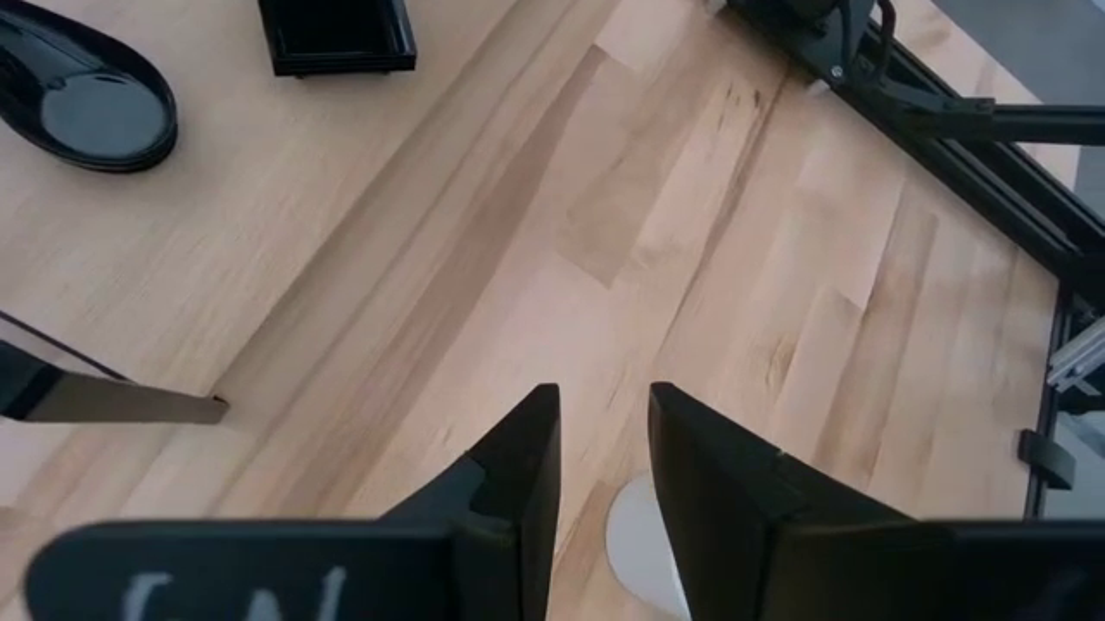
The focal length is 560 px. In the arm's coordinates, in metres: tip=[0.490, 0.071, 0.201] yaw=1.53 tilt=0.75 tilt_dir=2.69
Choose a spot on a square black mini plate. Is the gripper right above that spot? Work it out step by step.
Square black mini plate: pixel (332, 35)
Going straight down, the gripper lands at: (441, 469)
Gap right in the picture ~ -0.076 m
Gap up in the picture ~ 0.185 m
Picture right, in the arm's axes = (cos(yaw), sin(yaw)) = (cos(1.53), sin(1.53)) = (0.041, 0.999)
Picture up, in the arm's axes = (-sin(yaw), cos(yaw)) = (-0.999, 0.041)
Move = gap right * picture right + gap up * picture up = -0.076 * (0.041, 0.999) + 0.185 * (-0.999, 0.041) = (-0.188, -0.068) m
Target = tip + move = (0.490, 0.071) + (-0.188, -0.068) = (0.302, 0.003) m
Distance to move = sqrt((-0.188)**2 + (-0.068)**2) = 0.200 m
Lined up (within 0.02 m)? 0.200 >= 0.02, so no
